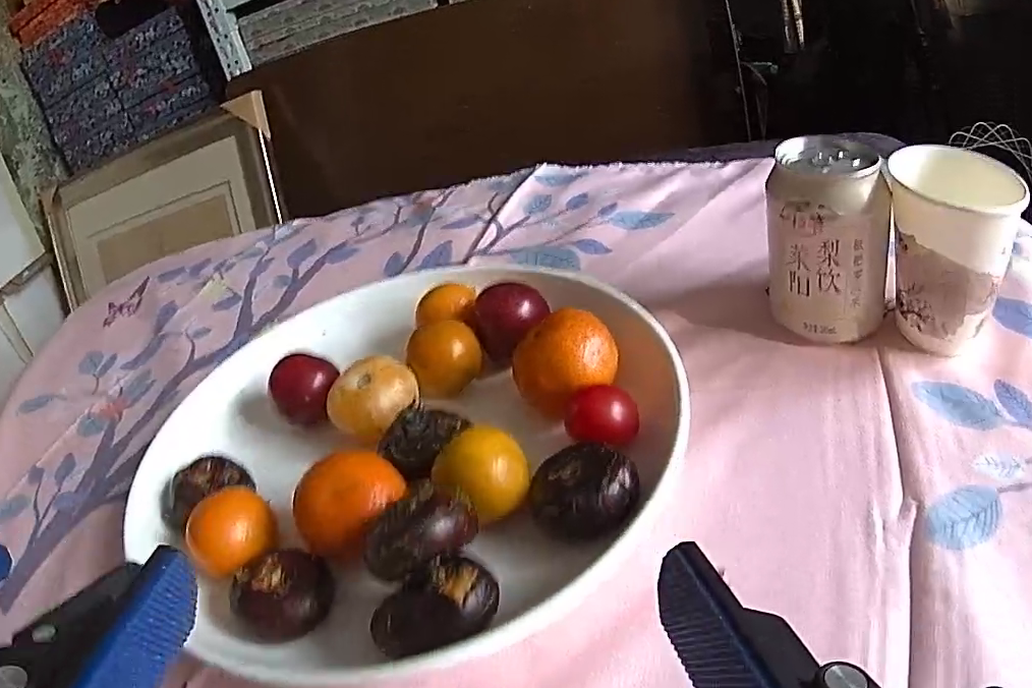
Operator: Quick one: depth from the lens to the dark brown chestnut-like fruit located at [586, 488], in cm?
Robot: 20.7 cm
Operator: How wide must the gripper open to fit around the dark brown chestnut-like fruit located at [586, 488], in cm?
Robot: 4.0 cm
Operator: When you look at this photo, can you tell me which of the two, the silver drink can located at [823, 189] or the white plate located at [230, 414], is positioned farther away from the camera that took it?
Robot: the white plate
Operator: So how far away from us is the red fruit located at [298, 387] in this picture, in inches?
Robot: 12.2 in
